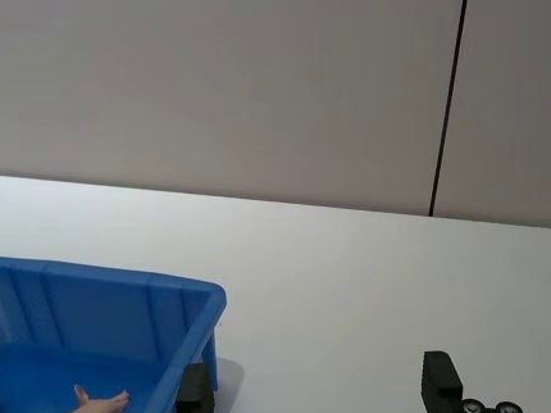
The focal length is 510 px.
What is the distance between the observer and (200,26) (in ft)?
1.695

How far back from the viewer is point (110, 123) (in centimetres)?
58.6

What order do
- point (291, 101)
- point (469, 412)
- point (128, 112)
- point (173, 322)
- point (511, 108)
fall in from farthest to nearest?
1. point (128, 112)
2. point (291, 101)
3. point (511, 108)
4. point (173, 322)
5. point (469, 412)

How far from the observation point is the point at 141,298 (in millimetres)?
328

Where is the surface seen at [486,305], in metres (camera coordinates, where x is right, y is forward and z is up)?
(0.177, 0.408, -0.083)

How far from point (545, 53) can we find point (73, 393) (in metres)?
0.473

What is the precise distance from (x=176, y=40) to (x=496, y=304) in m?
0.398

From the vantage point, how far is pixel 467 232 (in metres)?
0.505

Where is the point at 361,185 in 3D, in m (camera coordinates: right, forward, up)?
(0.095, 0.549, 0.023)

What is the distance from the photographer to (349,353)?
36.6 centimetres

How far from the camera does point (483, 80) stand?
0.473m

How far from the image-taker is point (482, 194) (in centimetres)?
52.1

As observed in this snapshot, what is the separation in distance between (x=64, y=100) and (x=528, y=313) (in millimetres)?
523

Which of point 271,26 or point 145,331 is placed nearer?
point 145,331

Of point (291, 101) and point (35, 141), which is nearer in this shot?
point (291, 101)

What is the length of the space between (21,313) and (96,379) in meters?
0.072

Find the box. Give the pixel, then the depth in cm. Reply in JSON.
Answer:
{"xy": [62, 284], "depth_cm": 33.7}

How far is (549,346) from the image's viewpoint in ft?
1.200
